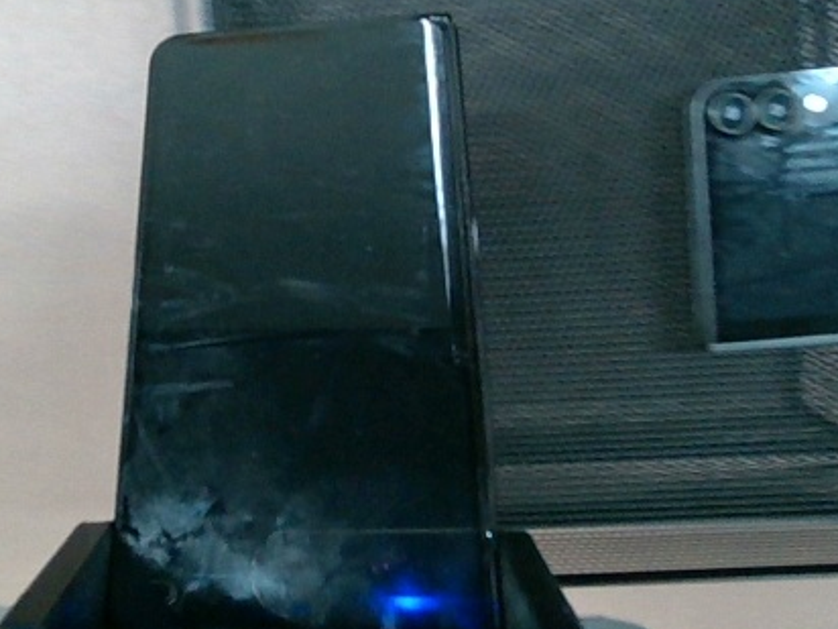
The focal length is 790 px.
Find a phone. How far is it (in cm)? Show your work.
Position in the image: (306, 575)
Endpoints: (129, 386), (479, 386)
Apparent span = 479 − 129 = 350 px
True span ≈ 6.9 cm
Depth = focal length × true span / apparent span = 790 × 6.9 / 350 = 15.6 cm
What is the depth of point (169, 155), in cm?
17.3
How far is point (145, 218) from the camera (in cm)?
17.0
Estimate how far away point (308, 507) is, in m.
0.147
